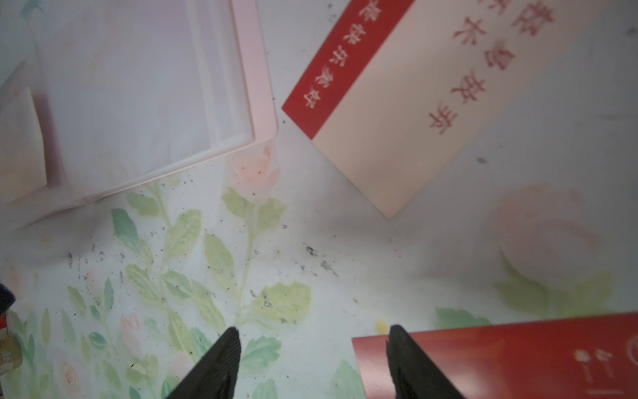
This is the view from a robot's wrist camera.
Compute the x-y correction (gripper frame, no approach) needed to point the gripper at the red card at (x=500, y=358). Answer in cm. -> Right by 9.3 cm, down by 2.4 cm.
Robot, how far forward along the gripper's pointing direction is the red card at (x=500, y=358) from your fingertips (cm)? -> 0.6 cm.
